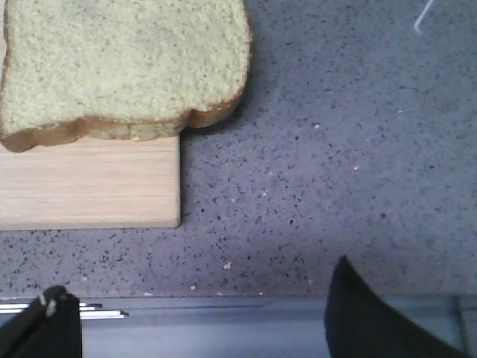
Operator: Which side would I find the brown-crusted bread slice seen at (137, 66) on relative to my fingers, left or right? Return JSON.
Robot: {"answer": "left"}
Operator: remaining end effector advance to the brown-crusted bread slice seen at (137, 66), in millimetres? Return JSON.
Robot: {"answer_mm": 157}
